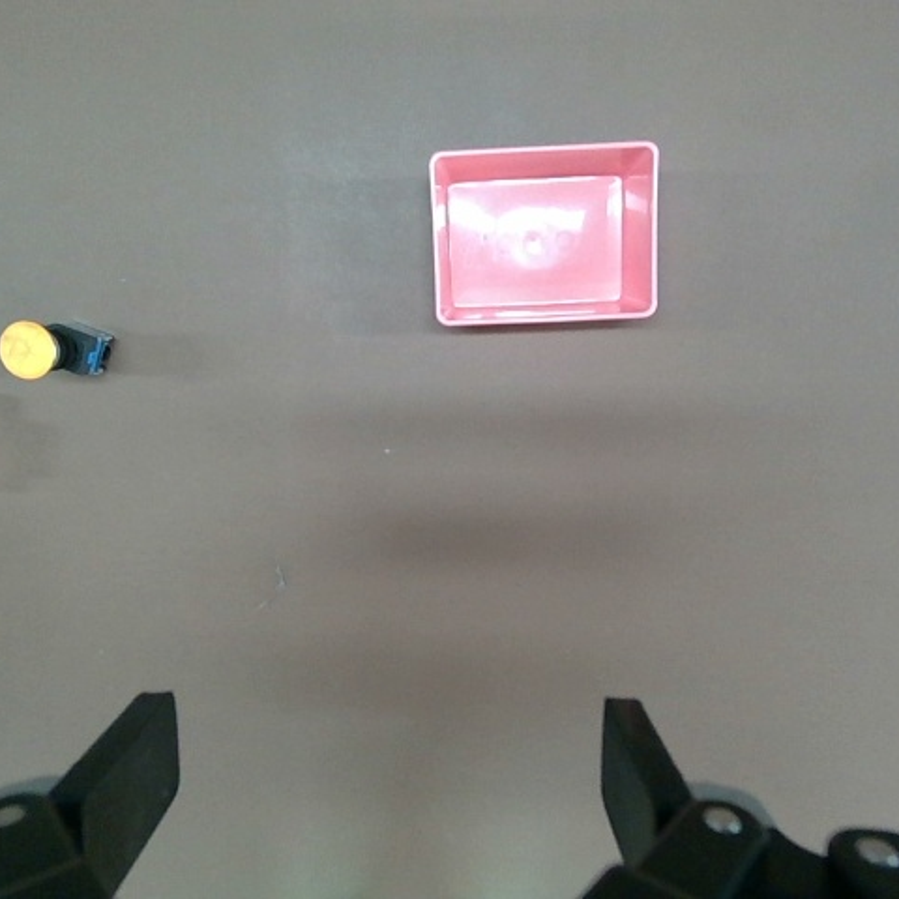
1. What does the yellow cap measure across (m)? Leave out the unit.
0.038
